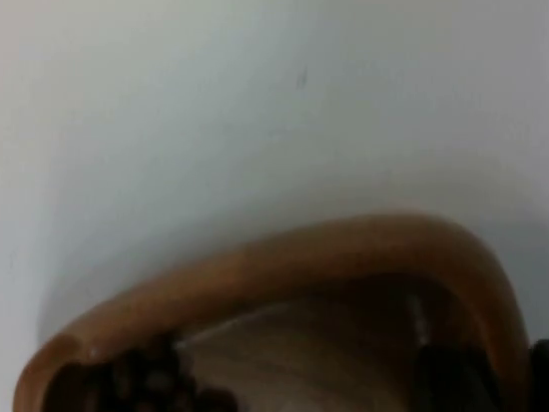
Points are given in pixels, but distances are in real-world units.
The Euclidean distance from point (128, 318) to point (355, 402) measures 47 mm.
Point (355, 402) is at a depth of 118 mm.
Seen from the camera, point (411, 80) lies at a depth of 124 mm.
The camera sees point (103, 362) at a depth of 111 mm.
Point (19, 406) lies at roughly 114 mm from the camera.
